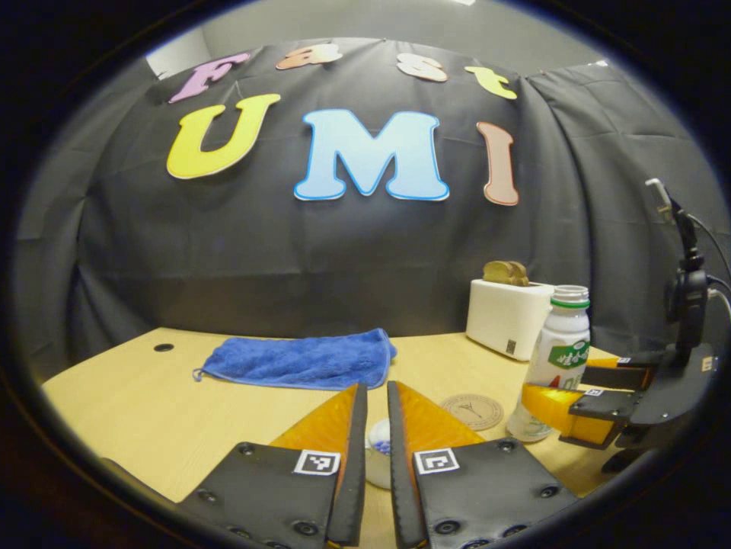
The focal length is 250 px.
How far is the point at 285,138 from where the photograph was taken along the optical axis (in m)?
0.56

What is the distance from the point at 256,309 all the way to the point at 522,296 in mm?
631

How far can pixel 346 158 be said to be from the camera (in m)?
0.57

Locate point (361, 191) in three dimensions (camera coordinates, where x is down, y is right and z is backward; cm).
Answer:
(-23.9, -1.1, -58.2)

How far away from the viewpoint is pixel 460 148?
0.59 m

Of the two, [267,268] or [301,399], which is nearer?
[301,399]

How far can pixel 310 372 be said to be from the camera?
385mm

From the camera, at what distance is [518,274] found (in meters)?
0.47

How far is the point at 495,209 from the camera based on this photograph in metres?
0.62

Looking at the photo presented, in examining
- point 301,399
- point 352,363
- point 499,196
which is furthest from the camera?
point 499,196

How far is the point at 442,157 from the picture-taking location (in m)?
0.59

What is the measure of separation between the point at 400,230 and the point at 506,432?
538mm

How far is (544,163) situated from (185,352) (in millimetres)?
1254

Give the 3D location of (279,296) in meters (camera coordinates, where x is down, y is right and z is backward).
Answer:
(0.063, -0.220, -0.589)

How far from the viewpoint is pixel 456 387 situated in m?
0.35

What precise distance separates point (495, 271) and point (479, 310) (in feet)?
0.40

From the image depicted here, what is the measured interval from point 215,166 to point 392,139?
1.621ft

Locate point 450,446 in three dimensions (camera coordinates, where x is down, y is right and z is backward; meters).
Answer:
(0.078, 0.033, -0.068)

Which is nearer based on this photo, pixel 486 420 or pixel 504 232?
pixel 486 420

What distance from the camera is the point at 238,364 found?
0.37 meters

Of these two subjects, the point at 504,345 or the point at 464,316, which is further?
the point at 464,316

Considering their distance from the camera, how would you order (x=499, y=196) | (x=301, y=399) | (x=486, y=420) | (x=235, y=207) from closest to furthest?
1. (x=486, y=420)
2. (x=301, y=399)
3. (x=235, y=207)
4. (x=499, y=196)

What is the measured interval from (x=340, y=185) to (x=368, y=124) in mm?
244
